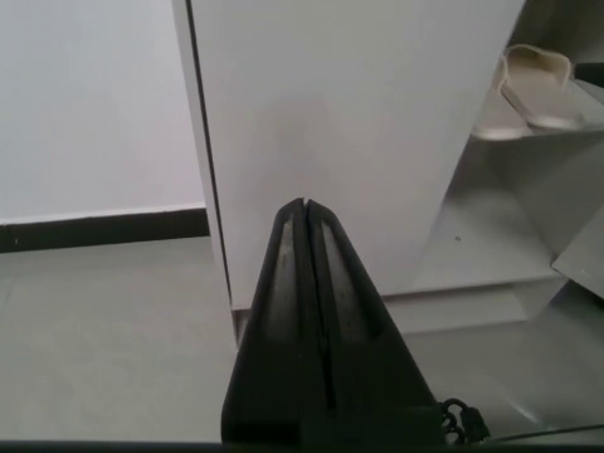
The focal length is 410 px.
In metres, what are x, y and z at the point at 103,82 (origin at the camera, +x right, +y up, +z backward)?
(-0.242, 0.176, -0.483)

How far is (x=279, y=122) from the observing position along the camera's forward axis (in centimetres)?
29.8

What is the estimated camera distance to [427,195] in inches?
15.12

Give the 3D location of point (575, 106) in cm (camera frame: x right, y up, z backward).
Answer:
(27.8, 12.2, -43.6)

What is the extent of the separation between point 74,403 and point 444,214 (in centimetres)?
55.9

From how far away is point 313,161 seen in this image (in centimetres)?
33.0

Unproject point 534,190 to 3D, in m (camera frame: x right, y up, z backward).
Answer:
(0.312, 0.048, -0.573)

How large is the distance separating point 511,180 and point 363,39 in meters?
0.44

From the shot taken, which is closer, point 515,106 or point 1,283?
point 515,106

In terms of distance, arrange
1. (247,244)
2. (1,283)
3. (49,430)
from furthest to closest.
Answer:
(1,283) → (49,430) → (247,244)

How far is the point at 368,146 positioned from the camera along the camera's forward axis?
1.085ft

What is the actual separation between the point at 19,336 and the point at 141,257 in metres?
0.20

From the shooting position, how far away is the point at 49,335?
1.829 feet

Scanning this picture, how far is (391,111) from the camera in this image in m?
0.31

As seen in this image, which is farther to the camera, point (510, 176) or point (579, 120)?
point (510, 176)

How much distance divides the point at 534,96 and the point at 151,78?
1.408 ft

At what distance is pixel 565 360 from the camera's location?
0.60 meters

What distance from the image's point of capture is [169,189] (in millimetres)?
609

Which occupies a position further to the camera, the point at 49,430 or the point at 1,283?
the point at 1,283

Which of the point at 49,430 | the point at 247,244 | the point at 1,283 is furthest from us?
the point at 1,283

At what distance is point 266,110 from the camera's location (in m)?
0.29

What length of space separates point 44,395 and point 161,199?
312 mm

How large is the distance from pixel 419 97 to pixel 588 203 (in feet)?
1.01
